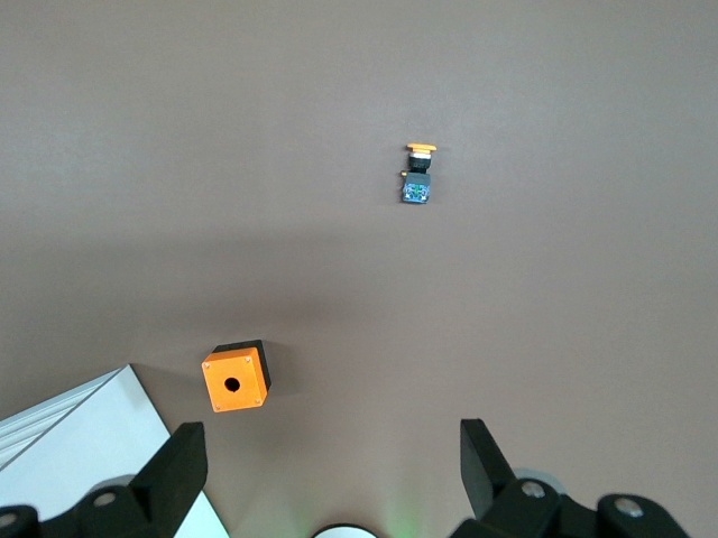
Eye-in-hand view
1. Okay, how far behind the spot at pixel (195, 482) does the spot at pixel (698, 163) sit in meters?
roughly 0.447 m
2. Can you tell if the spot at pixel (561, 206) is closer to the camera than the spot at pixel (425, 495)? True or false?
true
3. Between the spot at pixel (337, 521) and the spot at pixel (698, 145), which is further from where the shot was taken?
the spot at pixel (337, 521)
